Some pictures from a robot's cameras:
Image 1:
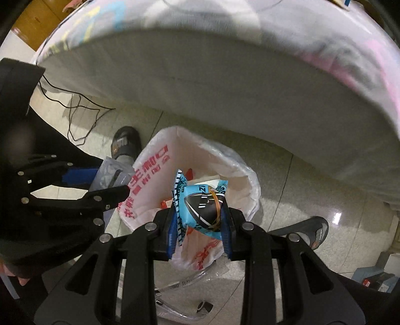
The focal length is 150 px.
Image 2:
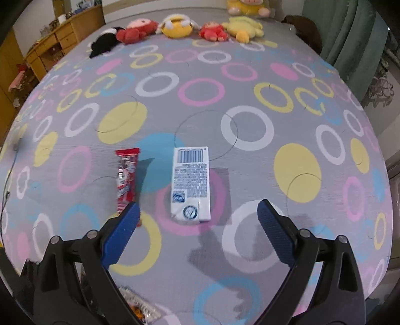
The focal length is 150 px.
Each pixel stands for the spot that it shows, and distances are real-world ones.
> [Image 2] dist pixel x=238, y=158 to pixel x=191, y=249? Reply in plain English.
Roughly 0.16 m in a straight line.
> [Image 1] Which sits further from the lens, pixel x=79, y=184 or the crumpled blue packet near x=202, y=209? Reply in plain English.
My answer is pixel x=79, y=184.
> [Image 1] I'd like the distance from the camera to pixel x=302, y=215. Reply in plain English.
Close to 0.42 m.
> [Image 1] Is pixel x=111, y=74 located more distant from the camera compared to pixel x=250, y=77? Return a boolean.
true
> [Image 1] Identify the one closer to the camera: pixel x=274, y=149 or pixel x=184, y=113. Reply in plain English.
The nearer one is pixel x=184, y=113.
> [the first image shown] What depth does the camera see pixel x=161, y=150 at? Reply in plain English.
Close to 0.31 m.
